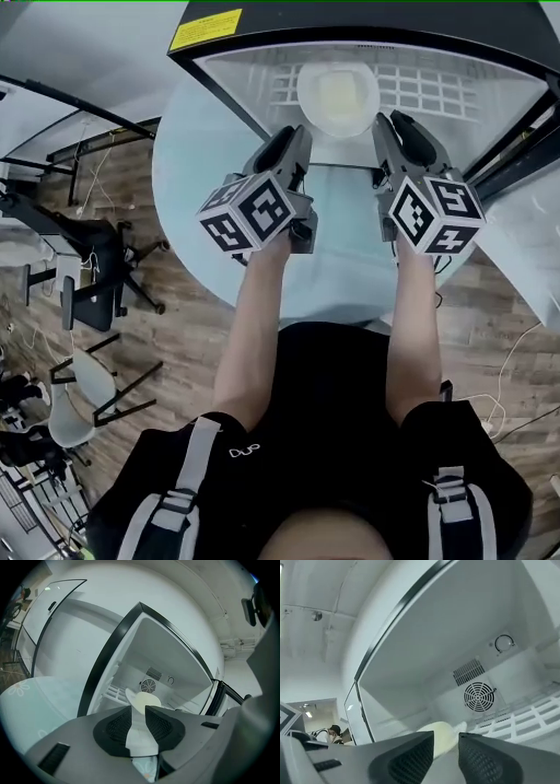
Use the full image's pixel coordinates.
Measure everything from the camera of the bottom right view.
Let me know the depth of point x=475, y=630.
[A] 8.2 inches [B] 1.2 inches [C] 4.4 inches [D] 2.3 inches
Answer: [A]
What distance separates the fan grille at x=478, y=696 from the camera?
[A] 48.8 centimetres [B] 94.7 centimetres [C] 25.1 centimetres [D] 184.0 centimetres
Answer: [C]
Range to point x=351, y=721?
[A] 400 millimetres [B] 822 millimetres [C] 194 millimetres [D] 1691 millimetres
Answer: [D]
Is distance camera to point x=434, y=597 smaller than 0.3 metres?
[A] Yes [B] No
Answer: [A]
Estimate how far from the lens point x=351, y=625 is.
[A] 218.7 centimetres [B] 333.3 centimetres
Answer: [A]
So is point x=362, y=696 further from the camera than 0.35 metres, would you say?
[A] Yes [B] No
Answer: [B]
